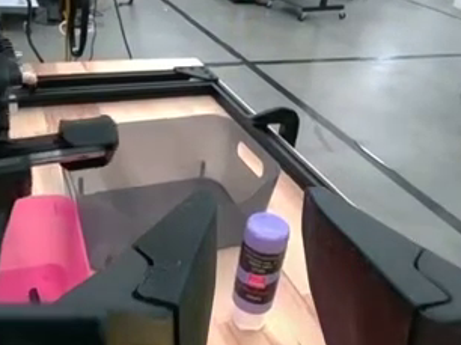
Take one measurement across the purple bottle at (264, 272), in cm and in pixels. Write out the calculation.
True size ≈ 3.1 cm
Edges: (238, 267), (279, 276)
Apparent size = sqrt((279 - 238)^2 + (276 - 267)^2) = 42 px
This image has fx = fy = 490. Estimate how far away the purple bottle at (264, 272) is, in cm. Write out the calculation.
Depth = focal length * true size / apparent size = 490 * 3.1 / 42 = 36.2 cm
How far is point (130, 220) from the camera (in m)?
0.418
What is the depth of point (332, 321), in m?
0.085
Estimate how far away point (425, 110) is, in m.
3.217
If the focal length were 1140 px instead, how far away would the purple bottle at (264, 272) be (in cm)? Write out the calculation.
Depth = focal length * true size / apparent size = 1140 * 3.1 / 42 = 84.1 cm
